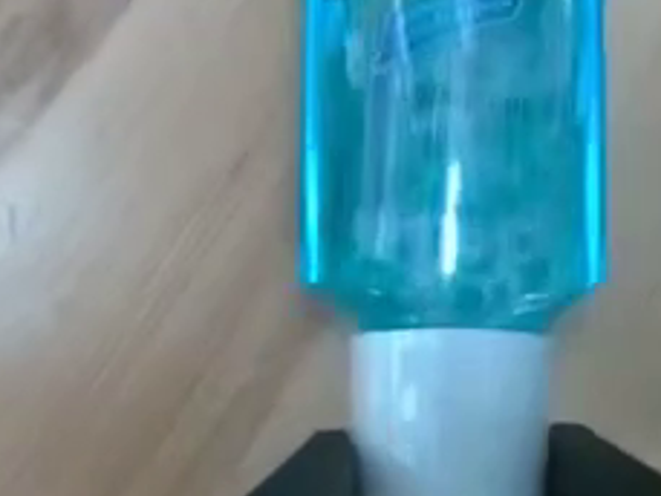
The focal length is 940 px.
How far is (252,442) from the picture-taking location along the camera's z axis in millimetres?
107

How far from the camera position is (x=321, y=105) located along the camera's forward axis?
101 millimetres

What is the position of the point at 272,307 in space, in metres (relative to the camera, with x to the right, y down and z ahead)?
(-0.007, 0.007, 0.109)

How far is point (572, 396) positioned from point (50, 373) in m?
0.061

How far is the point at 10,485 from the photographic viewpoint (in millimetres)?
103

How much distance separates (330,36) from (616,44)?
0.040 m

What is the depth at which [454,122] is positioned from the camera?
9.5cm

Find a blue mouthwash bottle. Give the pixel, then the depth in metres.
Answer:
(451, 50), 0.095 metres

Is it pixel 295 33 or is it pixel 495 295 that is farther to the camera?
pixel 295 33

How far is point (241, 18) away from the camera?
11.4cm

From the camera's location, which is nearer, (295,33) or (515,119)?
(515,119)

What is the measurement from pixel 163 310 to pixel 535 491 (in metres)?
0.046

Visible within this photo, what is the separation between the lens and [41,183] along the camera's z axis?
0.357ft

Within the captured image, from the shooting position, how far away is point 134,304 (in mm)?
108

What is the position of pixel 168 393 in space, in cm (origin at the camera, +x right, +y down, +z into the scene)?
(-1.8, 1.7, 10.6)

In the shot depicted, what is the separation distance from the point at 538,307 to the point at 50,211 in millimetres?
56

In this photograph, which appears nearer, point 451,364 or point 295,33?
point 451,364

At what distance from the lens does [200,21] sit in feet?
0.374
